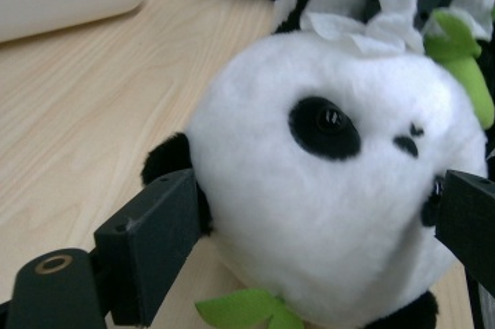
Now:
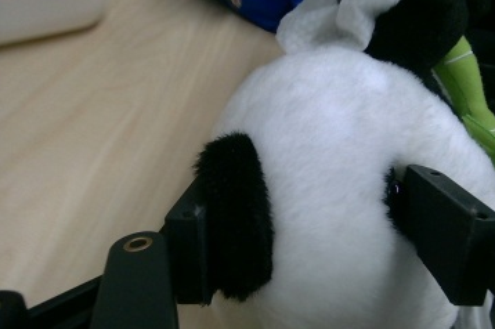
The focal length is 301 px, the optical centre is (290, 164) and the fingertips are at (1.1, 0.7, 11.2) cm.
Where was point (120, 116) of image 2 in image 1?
[163, 92]
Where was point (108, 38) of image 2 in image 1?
[149, 21]
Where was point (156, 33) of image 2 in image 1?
[192, 16]
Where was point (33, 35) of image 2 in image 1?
[87, 19]
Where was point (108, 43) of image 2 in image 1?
[149, 26]
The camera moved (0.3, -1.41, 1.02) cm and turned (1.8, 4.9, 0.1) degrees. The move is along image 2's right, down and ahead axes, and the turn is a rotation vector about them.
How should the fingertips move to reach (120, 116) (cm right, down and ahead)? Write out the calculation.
In image 1: (163, 92)
Lens distortion: small
Corrected for the turn = (163, 92) rotated by (-1.8, -4.9, -0.1) degrees = (132, 99)
Disparity in y = 99 - 116 = -17 px
Pixels from centre = 99 - 164 = -65 px
Depth = (focal length · move down - pixels from centre · move ahead) / disparity = (301 · (-1.41) - (-65) · 1.02) / (-17) = (-424.41 - (-66.3)) / (-17) = -358.11 / (-17) = 21.1 cm
Right of the camera = (x - centre x) · depth / focal length = (120 - 290) · 21.1 / 301 = -11.9 cm
Down from the camera = (y - centre y) · depth / focal length = (116 - 164) · 21.1 / 301 = -3.4 cm
From the fingertips = (right, down, depth) - fingertips = (-11.9, -3.4, 21.1) - (1.1, 0.7, 11.2) = (-13.0, -4.1, 9.9) cm
Between the fingers? no
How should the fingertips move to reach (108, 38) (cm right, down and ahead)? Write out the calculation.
In image 1: (149, 21)
Lens distortion: small
Corrected for the turn = (149, 21) rotated by (-1.8, -4.9, -0.1) degrees = (118, 27)
Disparity in y = 27 - 38 = -11 px
Pixels from centre = 27 - 164 = -137 px
Depth = (focal length · move down - pixels from centre · move ahead) / disparity = (301 · (-1.41) - (-137) · 1.02) / (-11) = (-424.41 - (-139.74)) / (-11) = -284.67 / (-11) = 25.9 cm
Right of the camera ≈ -15.9 cm
Down from the camera ≈ -11.0 cm
From the fingertips = (right, down, depth) - fingertips = (-15.9, -11.0, 25.9) - (1.1, 0.7, 11.2) = (-17.0, -11.7, 14.7) cm
Between the fingers? no
